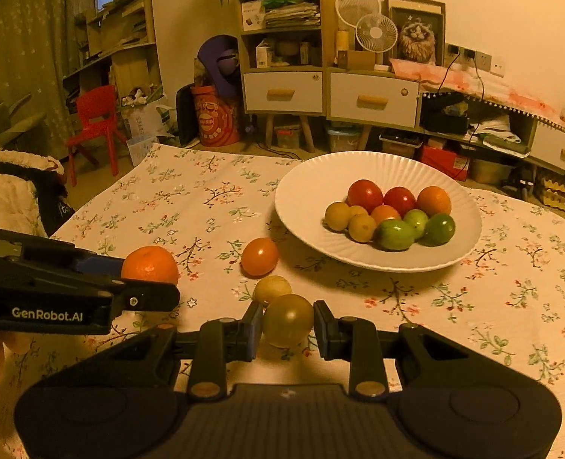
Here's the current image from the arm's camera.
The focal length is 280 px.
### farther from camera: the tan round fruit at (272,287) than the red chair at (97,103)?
No.

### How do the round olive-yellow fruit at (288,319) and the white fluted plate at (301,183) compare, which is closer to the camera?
The round olive-yellow fruit.

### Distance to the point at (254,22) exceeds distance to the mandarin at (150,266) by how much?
0.802m.

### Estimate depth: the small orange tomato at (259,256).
0.232m.

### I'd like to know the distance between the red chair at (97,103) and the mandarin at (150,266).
1.703m.

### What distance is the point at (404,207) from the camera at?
0.255m.

